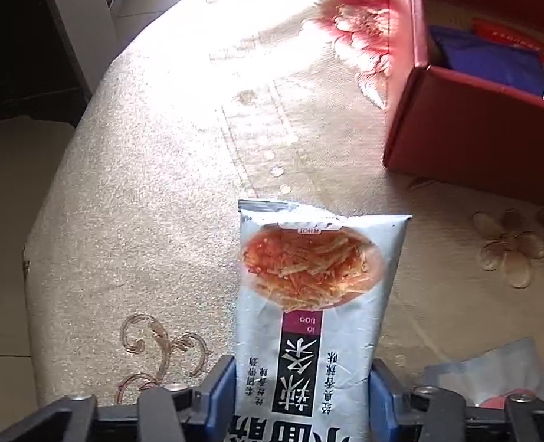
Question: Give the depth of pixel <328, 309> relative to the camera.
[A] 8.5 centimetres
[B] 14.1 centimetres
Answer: B

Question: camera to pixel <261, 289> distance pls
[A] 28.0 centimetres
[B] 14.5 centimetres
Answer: B

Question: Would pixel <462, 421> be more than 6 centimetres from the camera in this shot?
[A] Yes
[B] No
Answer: A

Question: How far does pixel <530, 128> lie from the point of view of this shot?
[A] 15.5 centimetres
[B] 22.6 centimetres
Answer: A

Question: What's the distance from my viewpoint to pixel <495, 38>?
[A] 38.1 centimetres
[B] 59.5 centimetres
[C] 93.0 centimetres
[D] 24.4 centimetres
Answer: D

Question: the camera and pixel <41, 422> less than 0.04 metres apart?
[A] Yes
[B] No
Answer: B

